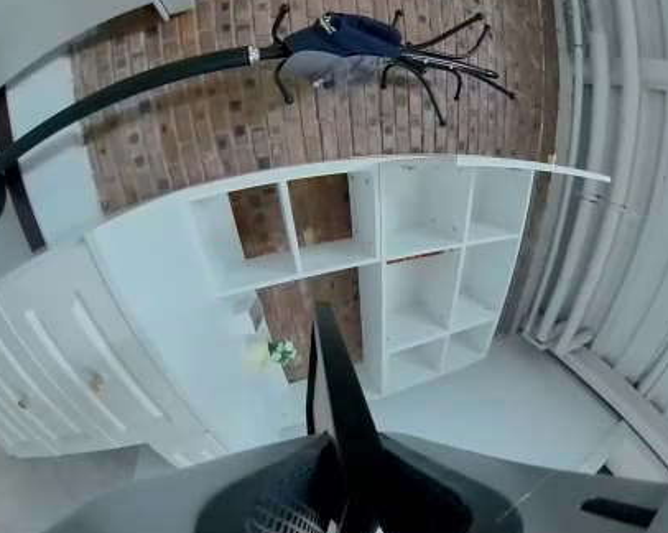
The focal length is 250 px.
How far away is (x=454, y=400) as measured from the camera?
4.393 feet

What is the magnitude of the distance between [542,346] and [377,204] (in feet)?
5.63

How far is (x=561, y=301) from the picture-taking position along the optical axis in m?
1.25

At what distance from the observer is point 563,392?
1.21 meters

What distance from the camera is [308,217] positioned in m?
1.01

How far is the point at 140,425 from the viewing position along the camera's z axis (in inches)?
14.10

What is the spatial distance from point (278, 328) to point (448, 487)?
1.18 m

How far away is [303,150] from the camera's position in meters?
0.92

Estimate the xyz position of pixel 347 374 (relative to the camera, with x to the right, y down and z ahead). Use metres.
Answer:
(0.007, 0.054, 0.116)

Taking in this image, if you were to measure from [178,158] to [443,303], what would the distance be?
47.33 inches

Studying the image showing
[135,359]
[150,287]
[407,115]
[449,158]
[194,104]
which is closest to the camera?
[135,359]

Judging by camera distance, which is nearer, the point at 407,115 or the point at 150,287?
the point at 150,287

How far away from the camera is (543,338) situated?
1.39m

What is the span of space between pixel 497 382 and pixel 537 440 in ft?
1.57

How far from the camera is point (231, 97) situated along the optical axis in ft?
2.59

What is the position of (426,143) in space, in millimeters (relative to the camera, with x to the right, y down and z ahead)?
(393, -548, 1027)

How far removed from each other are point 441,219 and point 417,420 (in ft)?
3.79

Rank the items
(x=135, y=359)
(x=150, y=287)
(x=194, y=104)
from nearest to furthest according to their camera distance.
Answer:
(x=135, y=359) → (x=150, y=287) → (x=194, y=104)

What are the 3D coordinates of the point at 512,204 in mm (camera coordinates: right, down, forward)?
(756, -295, 937)

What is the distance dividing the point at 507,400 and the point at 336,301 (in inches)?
52.44

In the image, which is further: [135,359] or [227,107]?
[227,107]

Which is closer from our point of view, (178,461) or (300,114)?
(178,461)

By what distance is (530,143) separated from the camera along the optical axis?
1150 mm
